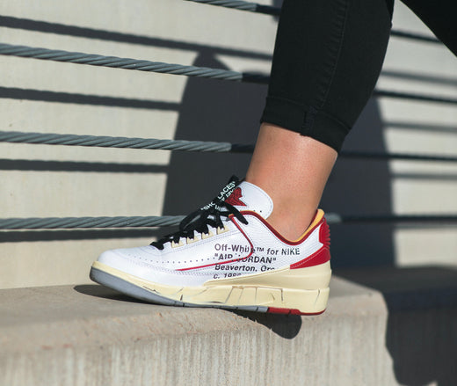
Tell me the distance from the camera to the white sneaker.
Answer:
896 mm
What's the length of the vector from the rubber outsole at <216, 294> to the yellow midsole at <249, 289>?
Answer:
39 mm
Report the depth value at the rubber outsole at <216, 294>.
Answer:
893 mm
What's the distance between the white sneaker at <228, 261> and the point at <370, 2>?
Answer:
341 mm
